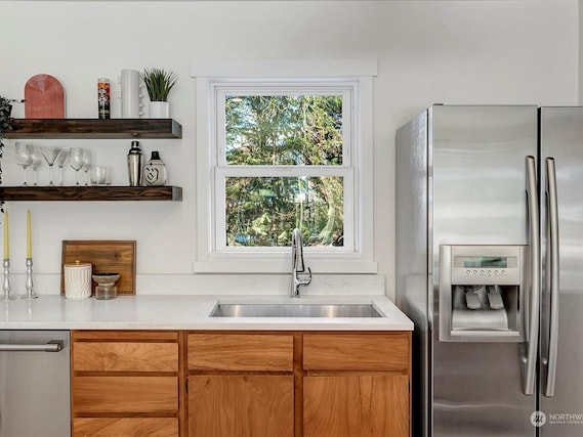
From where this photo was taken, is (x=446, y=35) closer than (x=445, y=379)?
No

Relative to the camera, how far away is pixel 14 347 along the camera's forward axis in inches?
82.9

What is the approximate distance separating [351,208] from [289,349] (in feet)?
3.32

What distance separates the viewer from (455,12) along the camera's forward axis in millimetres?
2795

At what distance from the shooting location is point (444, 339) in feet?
6.81

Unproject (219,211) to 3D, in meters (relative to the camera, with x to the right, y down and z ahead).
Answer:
(-0.41, -0.04, 2.89)

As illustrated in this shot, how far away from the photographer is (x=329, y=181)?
9.52ft

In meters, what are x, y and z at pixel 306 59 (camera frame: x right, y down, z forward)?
(0.08, -0.86, 2.78)

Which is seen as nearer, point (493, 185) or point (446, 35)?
point (493, 185)

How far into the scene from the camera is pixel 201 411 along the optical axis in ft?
7.05

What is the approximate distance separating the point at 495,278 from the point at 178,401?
139 centimetres

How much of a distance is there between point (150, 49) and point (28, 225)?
115 centimetres

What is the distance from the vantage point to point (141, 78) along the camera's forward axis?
108 inches

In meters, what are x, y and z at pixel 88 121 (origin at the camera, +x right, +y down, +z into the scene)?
(-1.02, -0.49, 2.55)

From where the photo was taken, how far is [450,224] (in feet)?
6.85

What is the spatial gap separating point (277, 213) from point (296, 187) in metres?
0.18

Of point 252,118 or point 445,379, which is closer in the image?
point 445,379

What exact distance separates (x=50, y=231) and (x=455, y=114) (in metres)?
2.17

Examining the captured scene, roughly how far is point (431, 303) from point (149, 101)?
5.90 ft

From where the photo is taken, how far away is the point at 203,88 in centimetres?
277

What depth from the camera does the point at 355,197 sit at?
113 inches
